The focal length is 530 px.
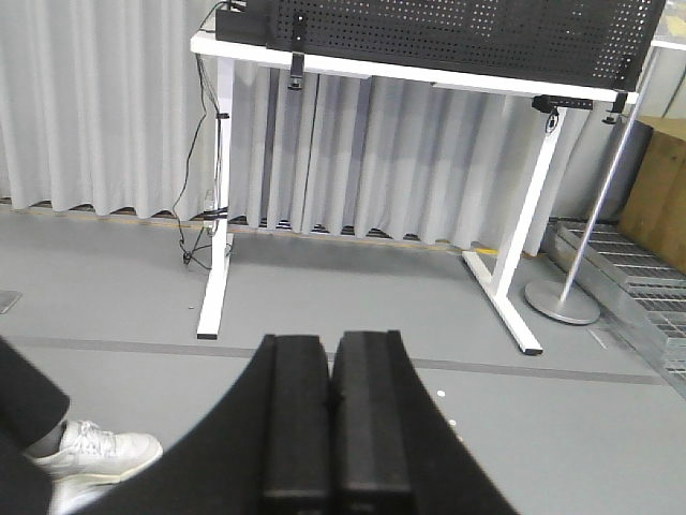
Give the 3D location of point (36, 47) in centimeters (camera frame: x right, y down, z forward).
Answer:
(-101.3, -64.4, 184.6)

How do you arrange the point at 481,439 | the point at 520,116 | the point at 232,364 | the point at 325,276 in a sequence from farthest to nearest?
the point at 520,116 → the point at 325,276 → the point at 232,364 → the point at 481,439

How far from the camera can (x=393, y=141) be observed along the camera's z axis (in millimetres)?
2144

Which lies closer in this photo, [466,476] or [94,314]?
[466,476]

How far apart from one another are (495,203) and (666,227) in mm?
633

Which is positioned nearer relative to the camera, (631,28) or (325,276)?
(631,28)

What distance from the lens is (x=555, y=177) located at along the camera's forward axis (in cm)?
221.5

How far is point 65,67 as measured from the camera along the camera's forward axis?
1930 millimetres

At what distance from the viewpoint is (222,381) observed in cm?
141.1

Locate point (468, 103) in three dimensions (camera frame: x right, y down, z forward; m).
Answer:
(0.543, -0.510, 2.076)

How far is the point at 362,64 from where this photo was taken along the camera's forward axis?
1.307 meters

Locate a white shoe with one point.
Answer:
(86,451)

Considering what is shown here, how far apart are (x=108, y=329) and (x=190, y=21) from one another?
1.087 meters

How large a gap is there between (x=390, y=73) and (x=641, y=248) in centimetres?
143.2

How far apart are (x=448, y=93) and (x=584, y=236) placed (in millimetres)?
722

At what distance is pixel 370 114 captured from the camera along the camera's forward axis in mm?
2058

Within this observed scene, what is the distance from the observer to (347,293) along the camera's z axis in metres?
1.893

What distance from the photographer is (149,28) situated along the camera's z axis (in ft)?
6.195
